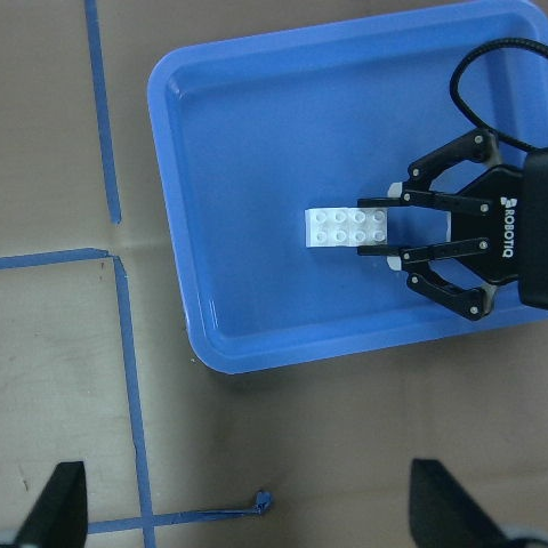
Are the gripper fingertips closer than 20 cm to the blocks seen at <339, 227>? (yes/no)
No.
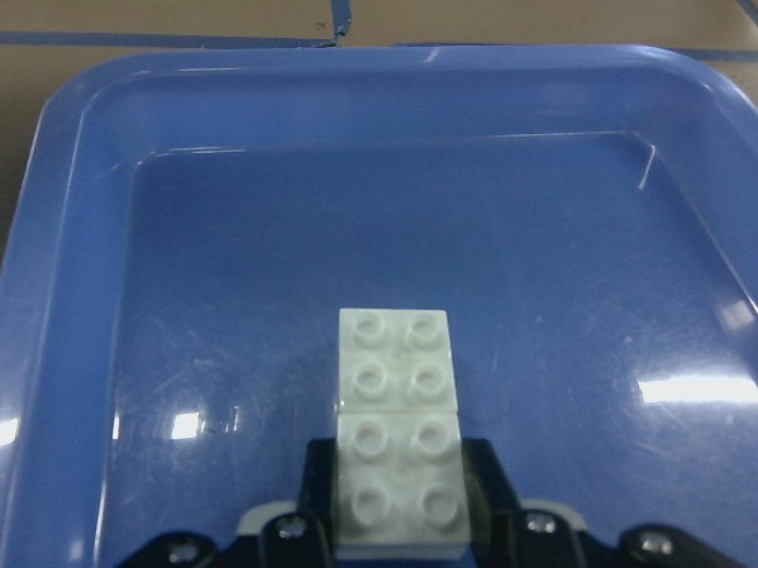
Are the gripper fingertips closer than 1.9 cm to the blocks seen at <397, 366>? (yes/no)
No.
